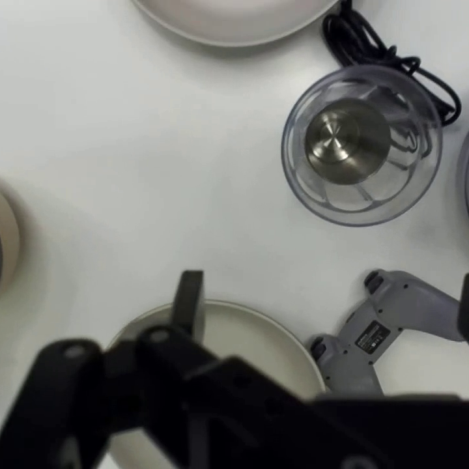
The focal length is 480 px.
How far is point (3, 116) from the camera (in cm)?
44.2
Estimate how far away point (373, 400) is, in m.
0.10
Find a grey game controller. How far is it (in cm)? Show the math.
Location: (406, 305)
Endpoints: (320, 368), (441, 291)
Size in the image = √((441 - 320)² + (368 - 291)²) = 143 px
Actual size ≈ 12.9 cm
Distance from the camera = focal length · actual size / size in the image = 480 · 12.9 / 143 = 43.3 cm
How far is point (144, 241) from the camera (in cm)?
46.1
